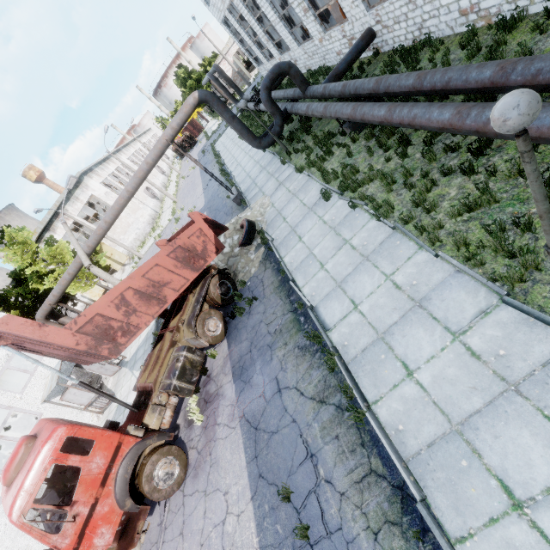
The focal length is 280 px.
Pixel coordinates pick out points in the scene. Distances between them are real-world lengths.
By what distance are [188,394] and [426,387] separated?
660cm

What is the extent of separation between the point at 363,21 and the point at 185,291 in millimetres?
14342

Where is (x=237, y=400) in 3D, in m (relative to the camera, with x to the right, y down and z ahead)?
(-1.09, 3.66, 7.98)

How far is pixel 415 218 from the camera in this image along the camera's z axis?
21.9 ft

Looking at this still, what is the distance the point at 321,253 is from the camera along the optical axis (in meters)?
8.63

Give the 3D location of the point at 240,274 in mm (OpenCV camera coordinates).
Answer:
(-1491, -18, 11781)

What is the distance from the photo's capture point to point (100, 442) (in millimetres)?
6676

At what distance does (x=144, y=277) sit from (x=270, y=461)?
614 centimetres

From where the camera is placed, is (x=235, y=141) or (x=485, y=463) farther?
(x=235, y=141)

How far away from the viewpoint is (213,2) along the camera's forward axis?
24812mm

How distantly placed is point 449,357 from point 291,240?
263 inches

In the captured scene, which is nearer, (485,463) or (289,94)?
(485,463)

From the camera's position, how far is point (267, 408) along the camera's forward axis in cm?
702

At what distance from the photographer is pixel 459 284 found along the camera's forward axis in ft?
16.9

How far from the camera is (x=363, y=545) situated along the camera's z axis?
425 cm

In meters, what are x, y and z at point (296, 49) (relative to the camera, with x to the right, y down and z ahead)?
(1.57, -16.14, 19.67)

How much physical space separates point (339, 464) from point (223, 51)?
2199 inches

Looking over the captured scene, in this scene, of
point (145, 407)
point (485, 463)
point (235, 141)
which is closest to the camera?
point (485, 463)

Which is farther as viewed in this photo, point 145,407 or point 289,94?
point 289,94

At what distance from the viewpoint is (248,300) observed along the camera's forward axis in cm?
998

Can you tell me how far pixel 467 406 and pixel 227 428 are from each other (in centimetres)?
599

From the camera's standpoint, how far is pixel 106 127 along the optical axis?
29906mm

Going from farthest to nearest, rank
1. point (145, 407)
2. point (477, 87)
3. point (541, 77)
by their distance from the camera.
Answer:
1. point (145, 407)
2. point (477, 87)
3. point (541, 77)
